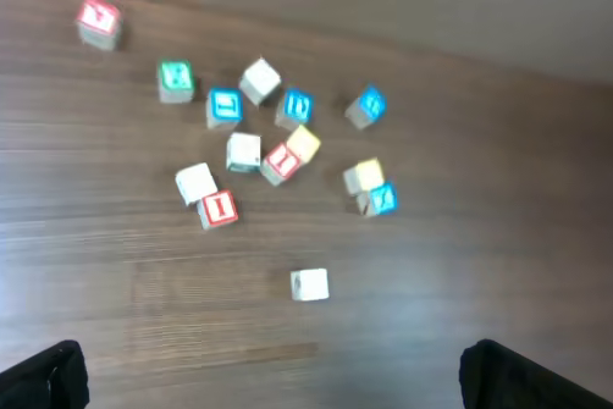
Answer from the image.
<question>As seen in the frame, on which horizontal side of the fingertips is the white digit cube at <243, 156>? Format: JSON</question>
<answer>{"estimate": "left"}</answer>
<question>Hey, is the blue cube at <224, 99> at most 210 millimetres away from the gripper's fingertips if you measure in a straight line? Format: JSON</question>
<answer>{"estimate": false}</answer>
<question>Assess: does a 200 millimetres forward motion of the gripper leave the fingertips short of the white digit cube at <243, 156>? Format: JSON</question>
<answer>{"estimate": true}</answer>
